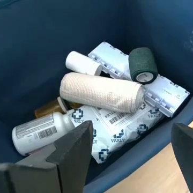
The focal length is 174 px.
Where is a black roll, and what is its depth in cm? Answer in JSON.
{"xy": [142, 64], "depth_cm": 30.8}
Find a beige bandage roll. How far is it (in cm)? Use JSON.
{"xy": [101, 92], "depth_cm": 31.1}
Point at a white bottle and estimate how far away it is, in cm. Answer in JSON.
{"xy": [42, 131], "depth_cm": 35.5}
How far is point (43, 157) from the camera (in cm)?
6.2
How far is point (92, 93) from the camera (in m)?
0.316
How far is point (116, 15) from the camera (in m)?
0.379
